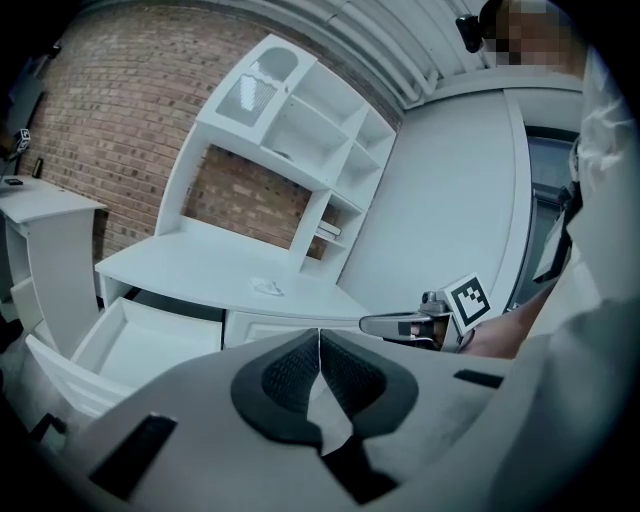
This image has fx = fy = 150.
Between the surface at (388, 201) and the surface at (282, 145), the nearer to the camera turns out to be the surface at (282, 145).
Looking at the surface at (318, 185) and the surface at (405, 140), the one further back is the surface at (405, 140).
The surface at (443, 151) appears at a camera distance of 0.839 m.
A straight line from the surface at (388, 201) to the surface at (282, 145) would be 0.938 m long.
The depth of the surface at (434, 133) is 0.901 m.
